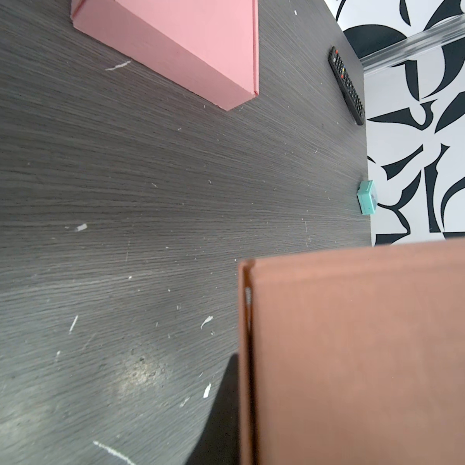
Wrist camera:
- Distance the end effector must still advance to come level with the pink box at (194, 39)?
(1) 18.0 cm (2) 11.3 cm
- 1
- With depth held fixed, what translation aligns the gripper with the pink box at (194, 39)?
(1) 4.2 cm right, 11.6 cm up (2) 4.2 cm left, 11.6 cm up (3) 4.2 cm right, 11.6 cm down (4) 4.2 cm left, 11.6 cm down
- 2
